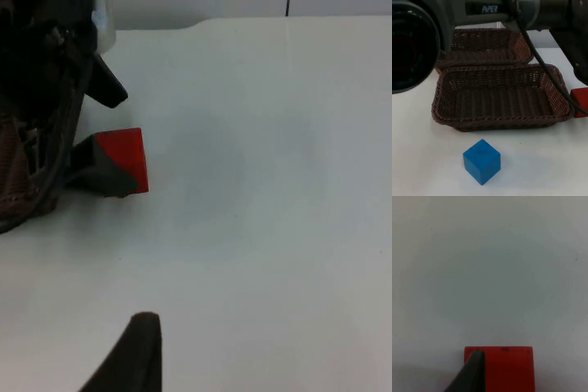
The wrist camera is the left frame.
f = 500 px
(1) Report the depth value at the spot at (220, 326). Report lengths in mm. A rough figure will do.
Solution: 417
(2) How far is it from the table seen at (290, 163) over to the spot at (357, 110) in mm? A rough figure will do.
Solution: 119
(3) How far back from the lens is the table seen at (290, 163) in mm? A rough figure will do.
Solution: 538
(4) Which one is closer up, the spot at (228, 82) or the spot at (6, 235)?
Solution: spot at (6, 235)
